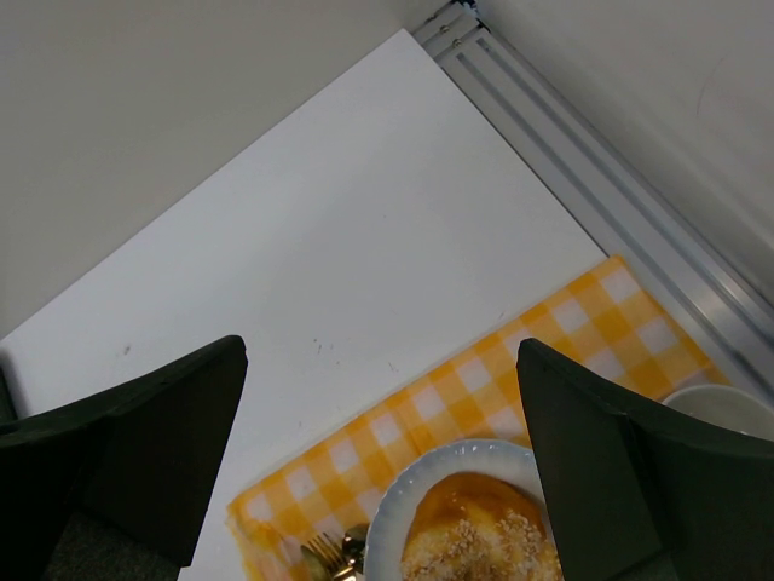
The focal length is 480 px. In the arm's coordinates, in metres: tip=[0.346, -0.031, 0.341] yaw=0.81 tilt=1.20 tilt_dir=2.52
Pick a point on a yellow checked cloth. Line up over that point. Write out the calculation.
Yellow checked cloth: at (602, 321)
Where the gripper would land: (511, 407)
Gap right in the image ≈ 0.085 m
Gap up in the image ≈ 0.073 m
Image right, in the arm's axes = (cos(yaw), sin(yaw)) = (cos(0.81), sin(0.81)) = (0.689, 0.724)
Image up, in the arm's axes = (-sin(yaw), cos(yaw)) = (-0.724, 0.689)
Move = gap right × image right + gap up × image up = 0.085 × (0.689, 0.724) + 0.073 × (-0.724, 0.689) = (0.006, 0.112) m
Target = tip + move = (0.346, -0.031) + (0.006, 0.112) = (0.352, 0.081) m
Length of the move = √(0.006² + 0.112²) = 0.112 m
Lined up already (within 0.02 m)? 0.112 ≥ 0.02, so no
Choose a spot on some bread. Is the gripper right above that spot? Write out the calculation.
Bread: at (477, 529)
Where the gripper would land: (511, 407)
Gap right in the image ≈ -0.016 m
Gap up in the image ≈ -0.087 m
Image right, in the arm's axes = (cos(yaw), sin(yaw)) = (cos(0.81), sin(0.81)) = (0.689, 0.724)
Image up, in the arm's axes = (-sin(yaw), cos(yaw)) = (-0.724, 0.689)
Move = gap right × image right + gap up × image up = -0.016 × (0.689, 0.724) + (-0.087) × (-0.724, 0.689) = (0.052, -0.072) m
Target = tip + move = (0.346, -0.031) + (0.052, -0.072) = (0.398, -0.103) m
Length of the move = √(0.052² + (-0.072)²) = 0.089 m
Lined up (within 0.02 m)? 0.089 ≥ 0.02, so no
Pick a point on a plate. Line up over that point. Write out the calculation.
Plate: at (498, 459)
Where the gripper would land: (511, 407)
Gap right in the image ≈ -0.010 m
Gap up in the image ≈ -0.044 m
Image right, in the arm's axes = (cos(yaw), sin(yaw)) = (cos(0.81), sin(0.81)) = (0.689, 0.724)
Image up, in the arm's axes = (-sin(yaw), cos(yaw)) = (-0.724, 0.689)
Move = gap right × image right + gap up × image up = -0.010 × (0.689, 0.724) + (-0.044) × (-0.724, 0.689) = (0.025, -0.038) m
Target = tip + move = (0.346, -0.031) + (0.025, -0.038) = (0.371, -0.069) m
Length of the move = √(0.025² + (-0.038)²) = 0.045 m
Lined up already (within 0.02 m)? 0.045 ≥ 0.02, so no
